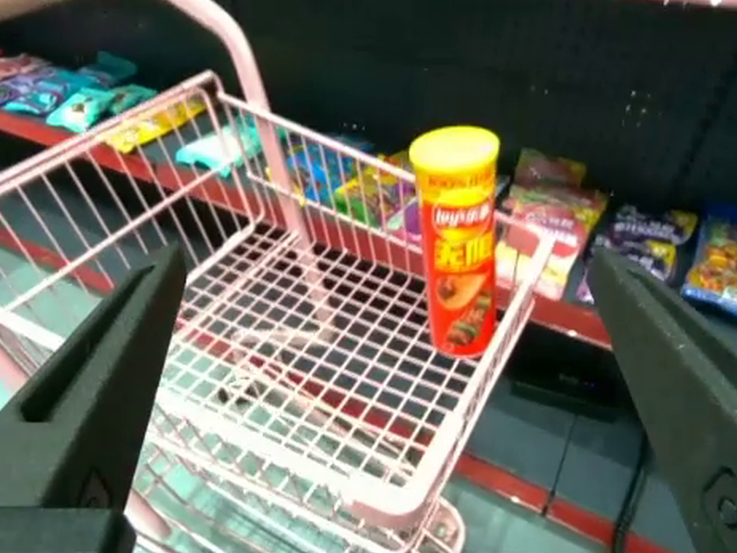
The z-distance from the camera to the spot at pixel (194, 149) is ninety-six centimetres.
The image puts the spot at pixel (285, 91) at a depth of one hundred seven centimetres.
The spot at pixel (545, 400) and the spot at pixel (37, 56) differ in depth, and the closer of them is the spot at pixel (545, 400).
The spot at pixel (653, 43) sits seventy-three centimetres from the camera.
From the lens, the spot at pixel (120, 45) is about one hundred twenty-two centimetres away.
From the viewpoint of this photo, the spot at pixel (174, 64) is one hundred seventeen centimetres away.
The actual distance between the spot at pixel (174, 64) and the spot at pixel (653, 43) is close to ninety-six centimetres.
